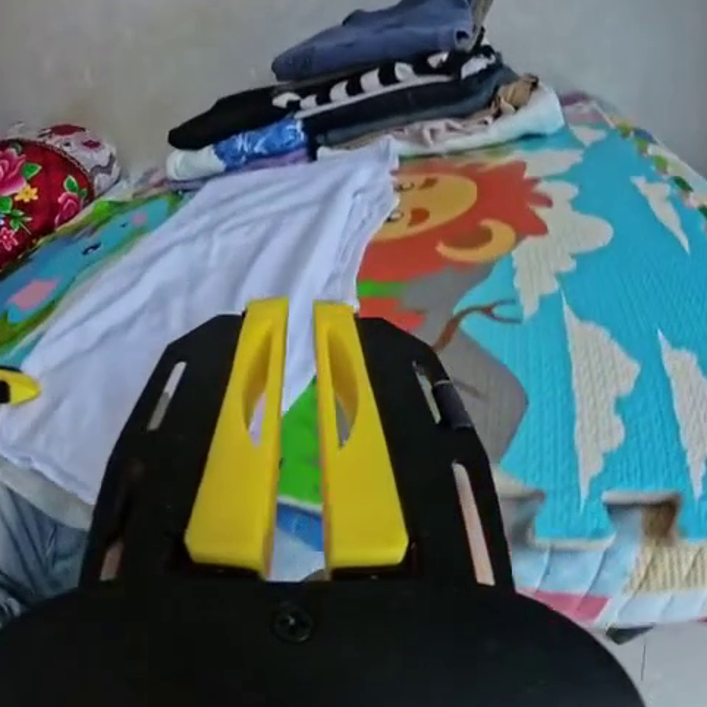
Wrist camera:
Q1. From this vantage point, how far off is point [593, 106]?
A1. 97.6 cm.

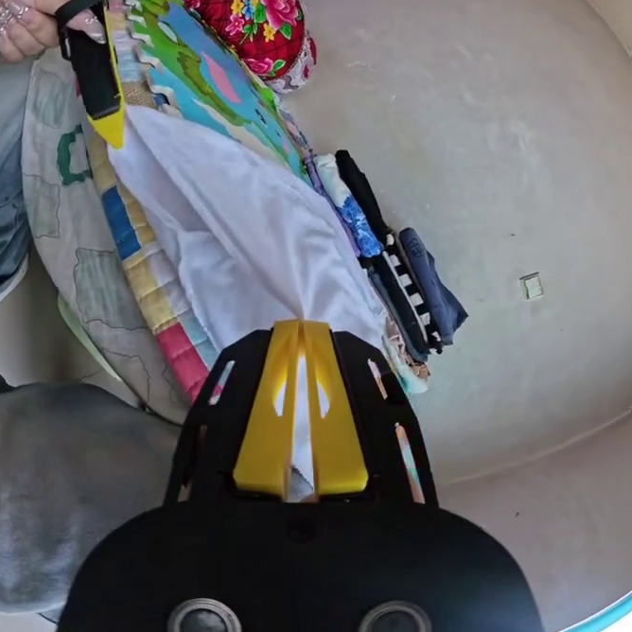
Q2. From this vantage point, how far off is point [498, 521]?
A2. 136.3 cm.

